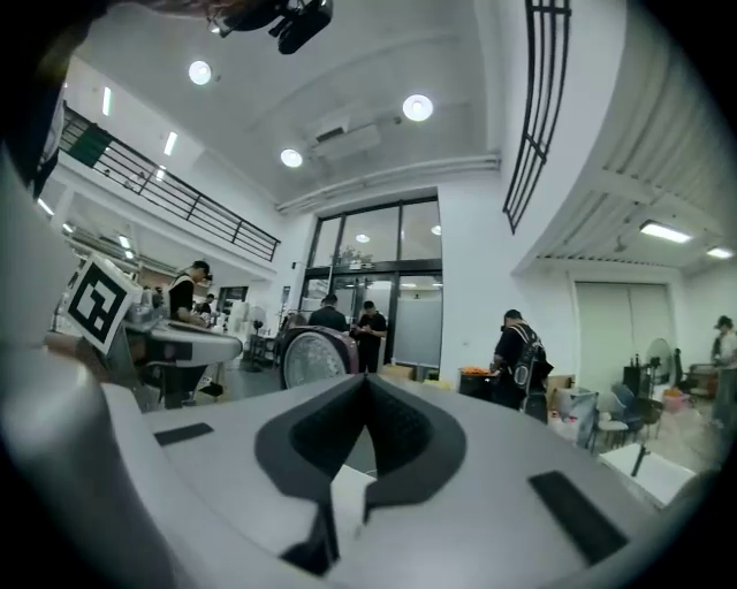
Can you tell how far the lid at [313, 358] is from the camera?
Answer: Approx. 43.3 cm
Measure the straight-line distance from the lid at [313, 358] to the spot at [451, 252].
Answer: Approx. 316.9 cm
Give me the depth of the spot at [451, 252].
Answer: Approx. 298.4 cm
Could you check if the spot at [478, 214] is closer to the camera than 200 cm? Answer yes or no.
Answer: No
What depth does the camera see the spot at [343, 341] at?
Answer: Approx. 38.1 cm
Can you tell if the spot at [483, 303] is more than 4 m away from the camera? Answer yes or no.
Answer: No
